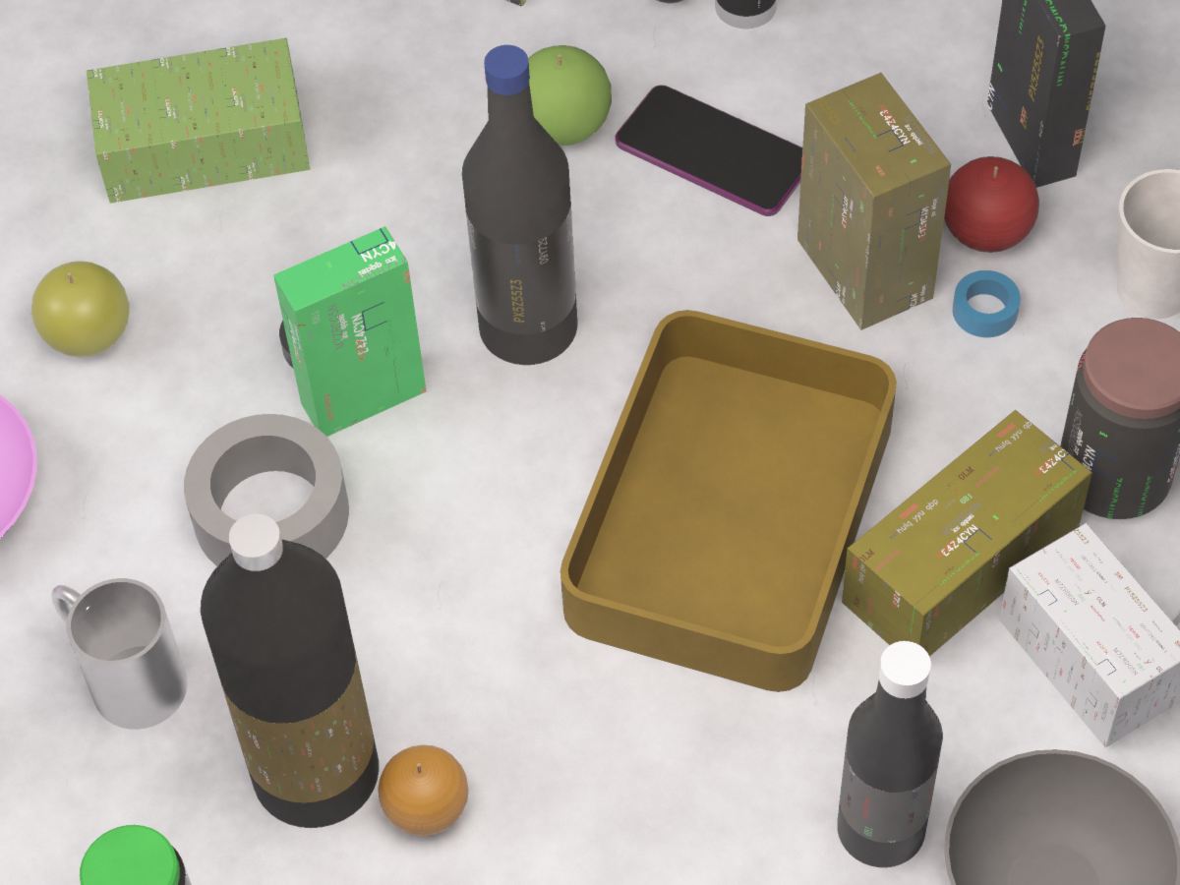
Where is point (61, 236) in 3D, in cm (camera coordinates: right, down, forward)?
(-41.7, -16.3, 207.6)

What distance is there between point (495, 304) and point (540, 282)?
0.046m

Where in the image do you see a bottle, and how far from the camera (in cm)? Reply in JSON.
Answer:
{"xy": [290, 676], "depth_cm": 161.0}

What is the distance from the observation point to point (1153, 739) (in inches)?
71.11

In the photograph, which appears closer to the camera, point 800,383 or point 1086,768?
point 1086,768

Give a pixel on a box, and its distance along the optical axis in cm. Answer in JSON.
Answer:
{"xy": [197, 120], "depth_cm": 205.6}

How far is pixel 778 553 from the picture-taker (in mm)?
1893

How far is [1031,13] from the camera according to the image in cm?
196.8

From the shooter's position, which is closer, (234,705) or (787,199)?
(234,705)

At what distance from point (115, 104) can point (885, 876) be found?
33.66 inches

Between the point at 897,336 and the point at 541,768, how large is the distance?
0.448 meters

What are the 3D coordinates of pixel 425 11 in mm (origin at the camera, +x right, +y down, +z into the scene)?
(-138, -360, 2195)

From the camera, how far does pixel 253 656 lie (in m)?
1.592

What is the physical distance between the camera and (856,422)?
1953 millimetres

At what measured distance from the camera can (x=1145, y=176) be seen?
1.952m

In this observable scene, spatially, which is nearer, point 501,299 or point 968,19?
point 501,299

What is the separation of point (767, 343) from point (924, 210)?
0.494ft

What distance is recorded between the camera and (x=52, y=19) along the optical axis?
2203 millimetres

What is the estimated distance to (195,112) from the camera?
2.061 m
